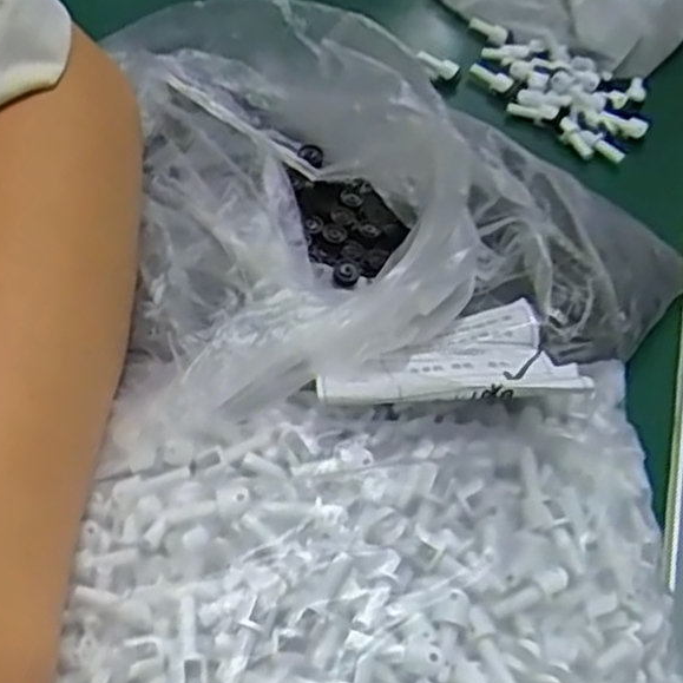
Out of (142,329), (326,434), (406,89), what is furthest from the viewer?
(406,89)

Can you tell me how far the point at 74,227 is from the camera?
0.914 feet

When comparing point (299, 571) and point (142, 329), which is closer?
point (299, 571)

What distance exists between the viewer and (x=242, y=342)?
255 mm

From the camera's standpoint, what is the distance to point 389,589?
0.698 feet

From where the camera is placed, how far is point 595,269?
313mm

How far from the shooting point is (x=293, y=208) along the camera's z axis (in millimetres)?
316

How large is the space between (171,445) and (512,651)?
0.111 metres

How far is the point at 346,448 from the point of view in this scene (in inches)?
9.38

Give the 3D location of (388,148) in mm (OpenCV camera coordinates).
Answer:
(16, -70, 314)

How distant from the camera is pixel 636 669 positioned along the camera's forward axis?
0.229 m

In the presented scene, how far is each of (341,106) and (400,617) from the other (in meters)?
0.191

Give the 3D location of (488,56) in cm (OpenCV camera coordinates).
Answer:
(7.9, -15.6, 48.7)

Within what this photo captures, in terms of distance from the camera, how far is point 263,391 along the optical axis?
24.9 cm

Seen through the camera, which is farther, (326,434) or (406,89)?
(406,89)

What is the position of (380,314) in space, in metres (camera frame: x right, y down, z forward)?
(0.011, -0.008, 0.250)

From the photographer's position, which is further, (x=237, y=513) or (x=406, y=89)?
(x=406, y=89)

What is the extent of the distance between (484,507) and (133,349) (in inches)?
4.78

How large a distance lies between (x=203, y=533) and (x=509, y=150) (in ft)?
0.723

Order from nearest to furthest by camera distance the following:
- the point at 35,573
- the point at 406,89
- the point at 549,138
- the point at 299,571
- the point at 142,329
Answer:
the point at 35,573 → the point at 299,571 → the point at 142,329 → the point at 406,89 → the point at 549,138

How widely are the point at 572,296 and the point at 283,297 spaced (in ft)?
0.334

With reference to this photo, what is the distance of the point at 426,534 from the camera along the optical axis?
0.223m

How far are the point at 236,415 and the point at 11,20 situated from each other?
0.142 m
